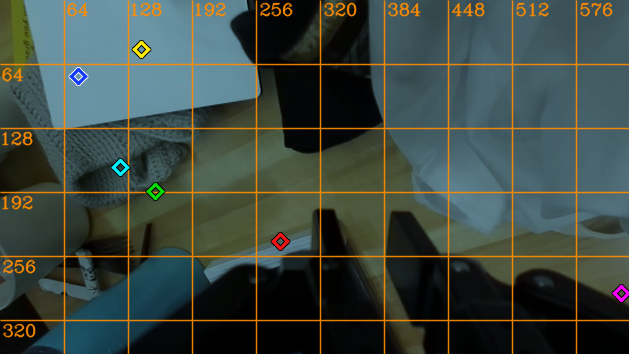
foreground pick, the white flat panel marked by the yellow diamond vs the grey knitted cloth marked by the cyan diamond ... white flat panel
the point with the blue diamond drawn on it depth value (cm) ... 39
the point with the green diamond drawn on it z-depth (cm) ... 47
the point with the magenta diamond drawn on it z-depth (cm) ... 38
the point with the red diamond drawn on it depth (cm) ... 43
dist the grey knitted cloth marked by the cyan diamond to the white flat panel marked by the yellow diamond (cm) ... 12
